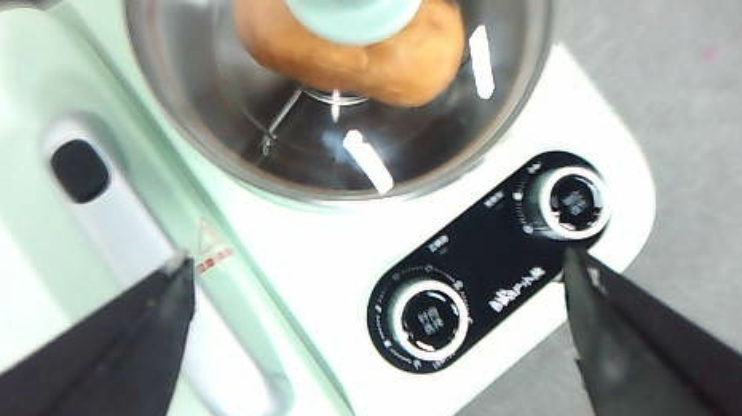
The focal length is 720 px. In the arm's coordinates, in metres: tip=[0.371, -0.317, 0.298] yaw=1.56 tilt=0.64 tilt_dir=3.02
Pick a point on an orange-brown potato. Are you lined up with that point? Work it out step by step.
Orange-brown potato: pixel (401, 53)
Spot straight below the gripper: (343, 294)
Error right in the image ≈ 0.018 m
Error up in the image ≈ 0.085 m
Image right, in the arm's axes = (cos(yaw), sin(yaw)) = (cos(1.56), sin(1.56)) = (0.011, 1.000)
Image up, in the arm's axes = (-sin(yaw), cos(yaw)) = (-1.000, 0.011)
Move = error right × image right + error up × image up = 0.018 × (0.011, 1.000) + 0.085 × (-1.000, 0.011) = (-0.085, 0.019) m
New position = tip + move = (0.371, -0.317) + (-0.085, 0.019) = (0.286, -0.298) m
Distance to move = √((-0.085)² + 0.019²) = 0.087 m
Lined up (within 0.02 m)? 0.087 ≥ 0.02, so no
